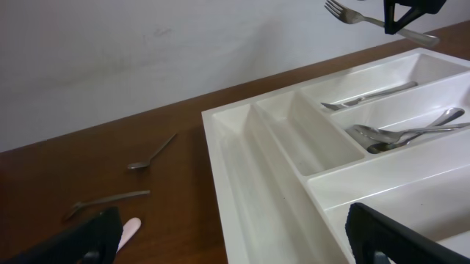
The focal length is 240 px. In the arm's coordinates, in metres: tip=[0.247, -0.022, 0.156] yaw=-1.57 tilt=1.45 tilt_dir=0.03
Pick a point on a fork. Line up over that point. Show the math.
Fork: pixel (352, 15)
Spot straight below the gripper: below the picture
Gap right in the picture ≈ 0.187 m
Gap up in the picture ≈ 0.354 m
Picture right, in the arm's axes = (cos(yaw), sin(yaw)) = (cos(-1.57), sin(-1.57)) = (0.001, -1.000)
Picture up, in the arm's axes = (-sin(yaw), cos(yaw)) = (1.000, 0.001)
Move = gap right × picture right + gap up × picture up = 0.187 × (0.001, -1.000) + 0.354 × (1.000, 0.001) = (0.354, -0.187) m
New position = tip + move = (0.247, -0.022) + (0.354, -0.187) = (0.601, -0.209) m
Distance to move = √(0.354² + (-0.187)²) = 0.400 m
Lined up already (within 0.02 m)? 0.400 ≥ 0.02, so no
